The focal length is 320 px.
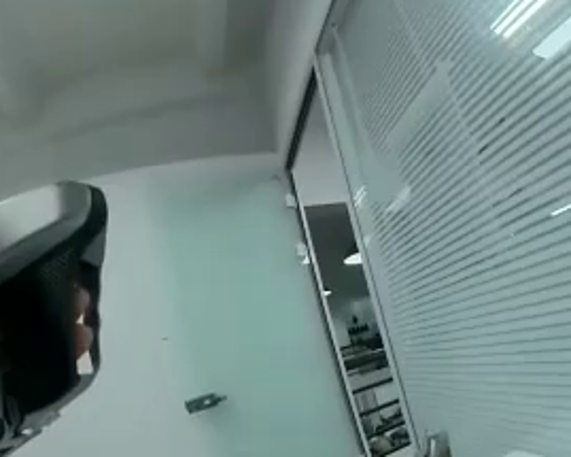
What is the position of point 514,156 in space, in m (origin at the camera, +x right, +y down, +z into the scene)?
(0.401, -0.160, 0.505)

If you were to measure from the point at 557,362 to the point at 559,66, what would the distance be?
51.8cm

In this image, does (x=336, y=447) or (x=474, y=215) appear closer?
(x=474, y=215)

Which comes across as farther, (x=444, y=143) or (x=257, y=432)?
(x=257, y=432)

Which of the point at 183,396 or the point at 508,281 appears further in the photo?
the point at 183,396

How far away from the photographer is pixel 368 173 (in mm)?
1105

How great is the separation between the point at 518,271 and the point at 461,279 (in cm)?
17.4

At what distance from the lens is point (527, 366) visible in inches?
17.91

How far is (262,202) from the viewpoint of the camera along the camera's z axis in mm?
2242

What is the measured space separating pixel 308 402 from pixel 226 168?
1600mm

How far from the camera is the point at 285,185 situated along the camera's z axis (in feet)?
7.57

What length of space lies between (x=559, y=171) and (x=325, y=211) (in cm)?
222.1

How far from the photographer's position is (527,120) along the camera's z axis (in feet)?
1.54

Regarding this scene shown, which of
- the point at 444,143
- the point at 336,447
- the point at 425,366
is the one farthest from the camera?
the point at 336,447

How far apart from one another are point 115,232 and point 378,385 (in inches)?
81.90

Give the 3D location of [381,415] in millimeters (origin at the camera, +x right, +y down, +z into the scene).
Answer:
(674, 1441, 2134)

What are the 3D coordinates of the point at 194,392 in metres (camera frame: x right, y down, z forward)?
(-0.569, 0.879, 1.740)

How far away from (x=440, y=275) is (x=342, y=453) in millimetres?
1498

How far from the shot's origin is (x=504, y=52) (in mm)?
511

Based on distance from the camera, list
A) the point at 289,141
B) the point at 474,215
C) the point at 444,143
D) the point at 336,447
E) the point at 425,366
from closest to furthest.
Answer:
1. the point at 474,215
2. the point at 444,143
3. the point at 425,366
4. the point at 336,447
5. the point at 289,141

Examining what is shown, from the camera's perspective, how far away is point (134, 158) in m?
2.33

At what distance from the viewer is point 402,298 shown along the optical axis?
0.94 m

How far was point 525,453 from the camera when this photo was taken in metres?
0.40
